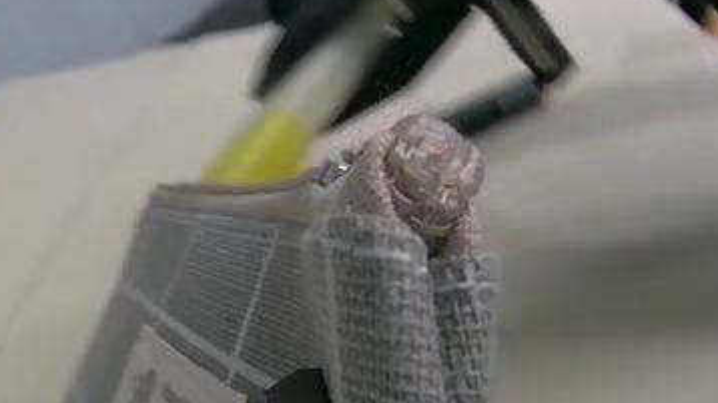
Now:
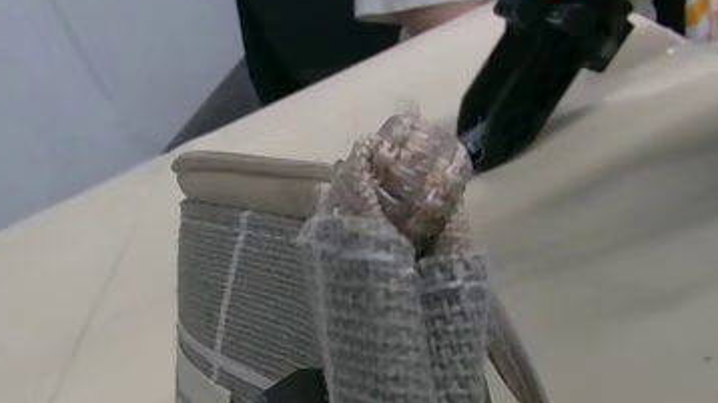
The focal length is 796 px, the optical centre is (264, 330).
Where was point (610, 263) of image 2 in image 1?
[618, 232]
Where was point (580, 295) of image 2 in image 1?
[586, 255]
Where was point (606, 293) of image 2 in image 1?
[610, 258]
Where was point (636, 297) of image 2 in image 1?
[637, 266]
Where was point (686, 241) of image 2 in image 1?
[692, 227]
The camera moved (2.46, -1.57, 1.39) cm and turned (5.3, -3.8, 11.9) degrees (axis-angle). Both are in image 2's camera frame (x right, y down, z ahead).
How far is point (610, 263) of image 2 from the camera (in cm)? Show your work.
Same point in image 1: (618, 232)
Lens distortion: small
With the camera's turn undone = (618, 232) rotated by (-5.3, 3.8, -11.9) degrees = (657, 226)
Shift in x = 657 − 610 = 47 px
Pixels from centre = 657 − 264 = 393 px
Depth = (focal length × move right − pixels from centre × move ahead) ÷ shift = (796 × 2.46 − 393 × 1.39) ÷ 47 = (1958.16 − 546.27) ÷ 47 = 1411.89 ÷ 47 = 30.0 cm
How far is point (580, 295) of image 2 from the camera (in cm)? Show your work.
Same point in image 1: (586, 255)
Lens distortion: small
With the camera's turn undone = (586, 255) rotated by (-5.3, 3.8, -11.9) degrees = (630, 256)
Shift in x = 630 − 580 = 50 px
Pixels from centre = 630 − 264 = 366 px
Depth = (focal length × move right − pixels from centre × move ahead) ÷ shift = (796 × 2.46 − 366 × 1.39) ÷ 50 = (1958.16 − 508.74) ÷ 50 = 1449.42 ÷ 50 = 29.0 cm
